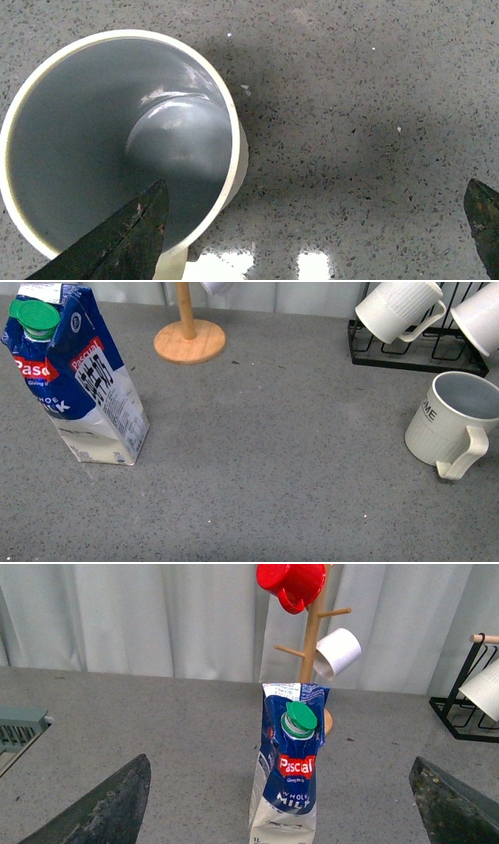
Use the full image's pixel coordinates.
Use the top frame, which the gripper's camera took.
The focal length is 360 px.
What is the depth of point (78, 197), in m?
0.147
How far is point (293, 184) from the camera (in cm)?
21.3
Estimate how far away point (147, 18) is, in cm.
22.9
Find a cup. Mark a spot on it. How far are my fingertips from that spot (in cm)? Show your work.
Where the fingertips would meet: pixel (308, 188), depth ≈ 10.0 cm
Cup: pixel (117, 150), depth ≈ 20.1 cm
Forward = object depth - fingertip depth = 20.1 - 10.0 = 10.1 cm
Right of the fingertips ≈ -10.0 cm
Down from the fingertips ≈ 0.1 cm
Distance = √(forward² + right² + down²) = √(10.1² + (-10.0)² + 0.1²) = 14.2 cm
